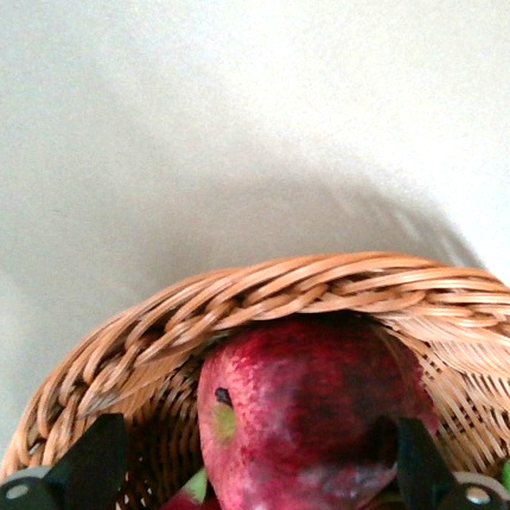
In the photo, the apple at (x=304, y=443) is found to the right of the gripper.
